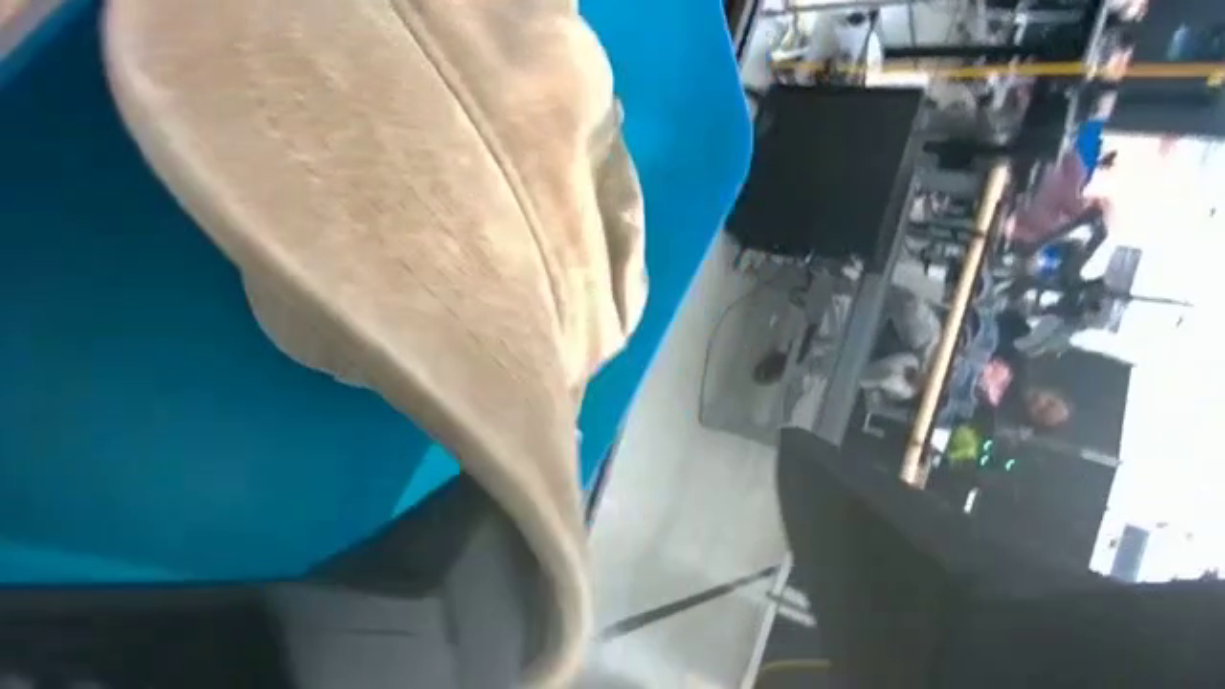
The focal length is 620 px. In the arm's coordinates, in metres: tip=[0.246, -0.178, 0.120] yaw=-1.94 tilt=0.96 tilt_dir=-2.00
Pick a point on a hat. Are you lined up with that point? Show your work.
Hat: pixel (383, 211)
Going straight down, the gripper lands at: (258, 303)
Error right in the picture: about -0.026 m (as if seen from straight overhead; perspective puts the point's pixel right of the landing spot)
Error up in the picture: about 0.042 m
Picture right, in the arm's axes = (cos(yaw), sin(yaw)) = (cos(-1.94), sin(-1.94)) = (-0.361, -0.933)
Picture up, in the arm's axes = (-sin(yaw), cos(yaw)) = (0.933, -0.361)
Move = error right * picture right + error up * picture up = -0.026 * (-0.361, -0.933) + 0.042 * (0.933, -0.361) = (0.049, 0.009) m
Target = tip + move = (0.246, -0.178) + (0.049, 0.009) = (0.295, -0.169) m
Length of the move = sqrt(0.049^2 + 0.009^2) = 0.050 m
Lined up (within 0.02 m)? 0.050 >= 0.02, so no
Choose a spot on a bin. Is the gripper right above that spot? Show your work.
Bin: pixel (173, 441)
Going straight down, the gripper lands at: (258, 303)
Error right in the picture: about -0.031 m
Error up in the picture: about -0.033 m
Picture right, in the arm's axes = (cos(yaw), sin(yaw)) = (cos(-1.94), sin(-1.94)) = (-0.361, -0.933)
Picture up, in the arm's axes = (-sin(yaw), cos(yaw)) = (0.933, -0.361)
Move = error right * picture right + error up * picture up = -0.031 * (-0.361, -0.933) + (-0.033) * (0.933, -0.361) = (-0.020, 0.041) m
Target = tip + move = (0.246, -0.178) + (-0.020, 0.041) = (0.226, -0.137) m
Length of the move = sqrt((-0.020)^2 + 0.041^2) = 0.046 m
Lined up (within 0.02 m)? 0.046 >= 0.02, so no
